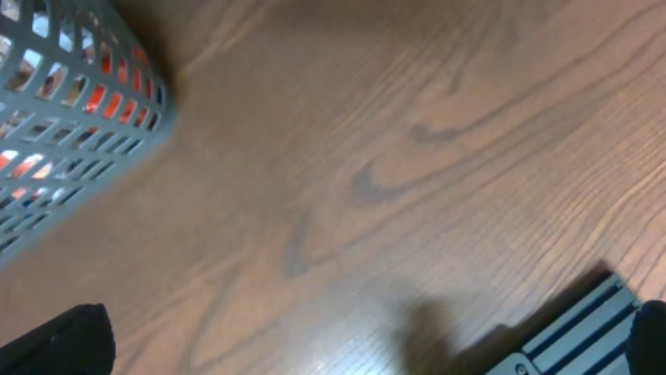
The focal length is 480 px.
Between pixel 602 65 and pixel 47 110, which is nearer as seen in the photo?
pixel 47 110

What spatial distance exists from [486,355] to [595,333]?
0.093 meters

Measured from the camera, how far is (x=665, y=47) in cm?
40.4

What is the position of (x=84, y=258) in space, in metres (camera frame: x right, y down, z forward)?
(-0.245, 0.070, 0.492)

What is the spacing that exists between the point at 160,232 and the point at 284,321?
0.150 metres

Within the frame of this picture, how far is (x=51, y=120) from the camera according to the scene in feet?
1.089

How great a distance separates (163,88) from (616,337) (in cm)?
45.0

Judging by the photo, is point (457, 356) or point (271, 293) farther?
point (271, 293)

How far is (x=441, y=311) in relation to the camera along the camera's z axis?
42.6cm

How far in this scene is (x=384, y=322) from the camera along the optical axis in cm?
43.4

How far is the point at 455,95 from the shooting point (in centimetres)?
43.6

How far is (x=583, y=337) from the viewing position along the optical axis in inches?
15.13

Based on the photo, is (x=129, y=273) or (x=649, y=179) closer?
(x=649, y=179)

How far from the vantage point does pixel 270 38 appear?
1.556 ft

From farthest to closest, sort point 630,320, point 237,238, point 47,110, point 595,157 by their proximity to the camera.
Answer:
1. point 237,238
2. point 595,157
3. point 630,320
4. point 47,110

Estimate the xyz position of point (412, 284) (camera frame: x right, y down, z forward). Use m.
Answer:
(0.073, 0.089, 0.432)

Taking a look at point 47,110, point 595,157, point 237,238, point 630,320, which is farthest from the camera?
point 237,238

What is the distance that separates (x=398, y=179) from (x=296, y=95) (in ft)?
0.423

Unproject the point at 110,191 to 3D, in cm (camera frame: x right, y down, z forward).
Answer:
(-22.0, 0.3, 49.2)

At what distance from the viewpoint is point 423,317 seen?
0.428 metres

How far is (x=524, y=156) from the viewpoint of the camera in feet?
1.381

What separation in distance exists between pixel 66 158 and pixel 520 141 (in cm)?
37.9

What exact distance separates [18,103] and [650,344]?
0.326 metres
